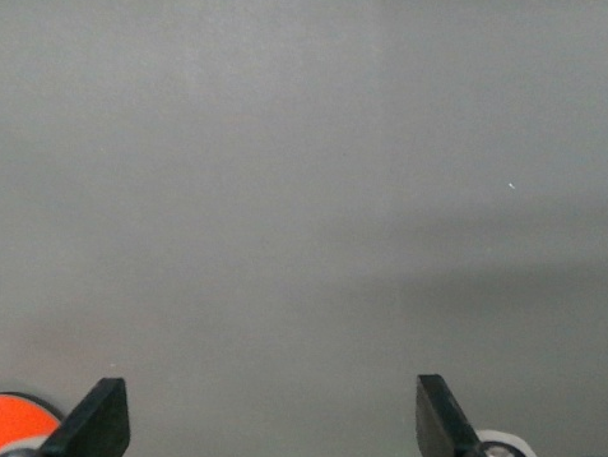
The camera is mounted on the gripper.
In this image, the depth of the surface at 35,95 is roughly 22.8 in.
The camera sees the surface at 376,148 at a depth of 22.0 in.
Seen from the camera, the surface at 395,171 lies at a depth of 22.1 in.
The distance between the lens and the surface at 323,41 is 21.1 in.
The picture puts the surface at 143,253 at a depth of 24.2 in.
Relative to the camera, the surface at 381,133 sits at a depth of 21.8 in.
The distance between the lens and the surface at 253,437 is 26.2 in.
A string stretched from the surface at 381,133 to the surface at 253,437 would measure 17.0 in.
